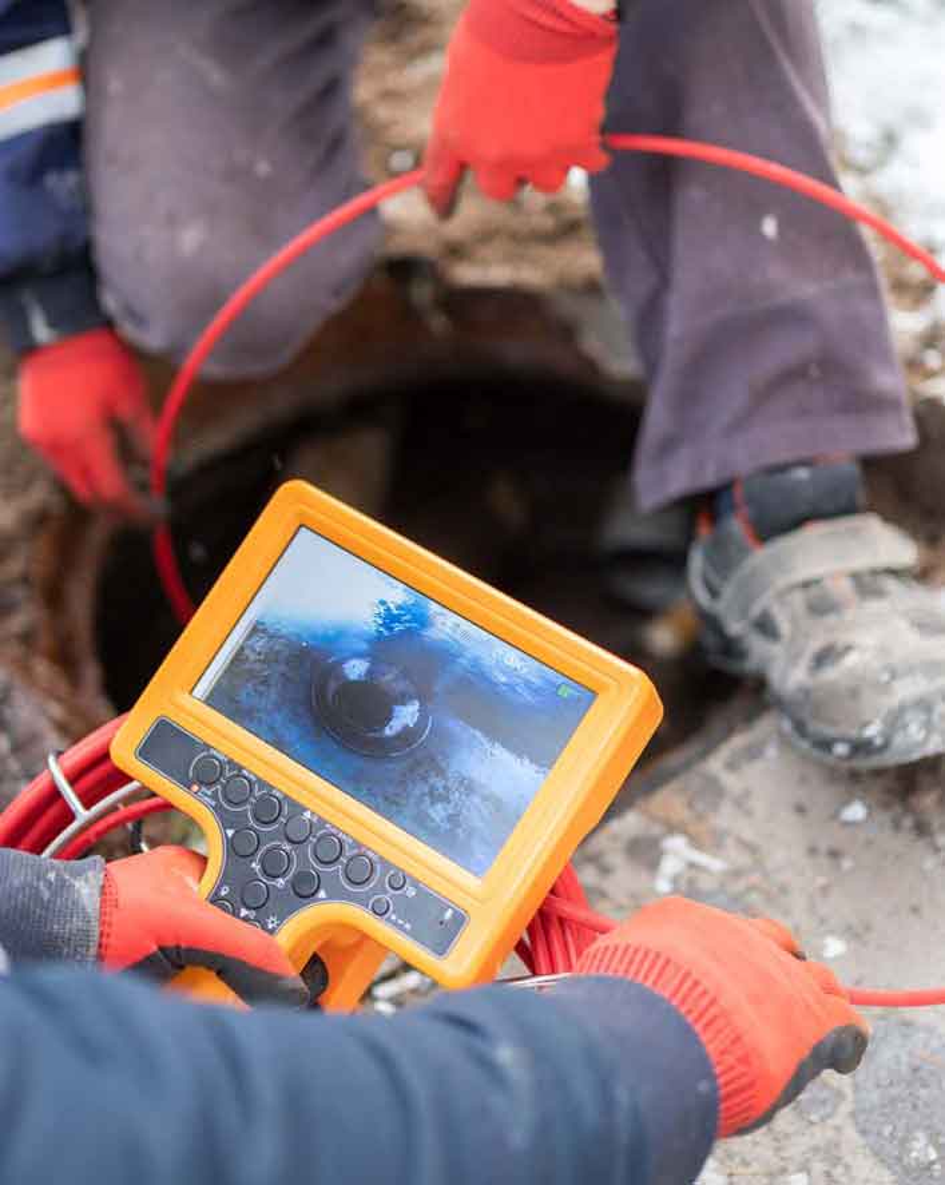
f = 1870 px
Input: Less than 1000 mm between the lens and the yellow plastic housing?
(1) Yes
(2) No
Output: 1
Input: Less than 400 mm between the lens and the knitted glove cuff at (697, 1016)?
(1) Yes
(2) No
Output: 2
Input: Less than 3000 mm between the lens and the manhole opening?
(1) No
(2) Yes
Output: 2
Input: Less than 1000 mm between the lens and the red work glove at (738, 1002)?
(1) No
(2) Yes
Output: 2
